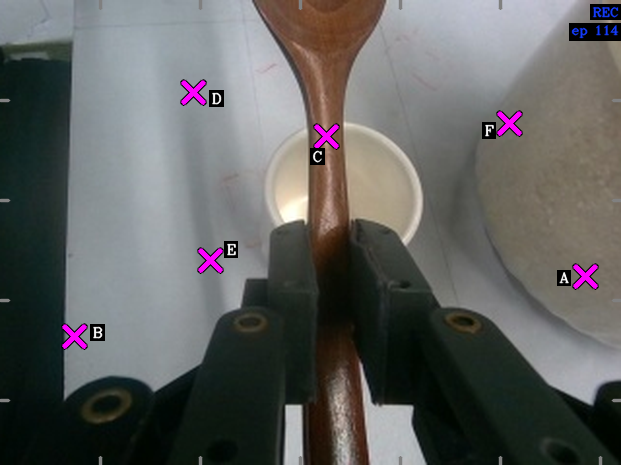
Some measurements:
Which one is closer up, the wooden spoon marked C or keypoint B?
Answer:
wooden spoon marked C
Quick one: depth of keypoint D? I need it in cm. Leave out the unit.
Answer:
25.1
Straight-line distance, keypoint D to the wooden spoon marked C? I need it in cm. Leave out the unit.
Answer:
17.9
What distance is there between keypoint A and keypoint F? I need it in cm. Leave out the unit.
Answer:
7.8
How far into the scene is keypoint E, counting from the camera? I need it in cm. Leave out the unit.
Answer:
21.9
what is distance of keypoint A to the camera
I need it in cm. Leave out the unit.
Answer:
17.7
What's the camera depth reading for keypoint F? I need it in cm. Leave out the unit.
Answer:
20.6
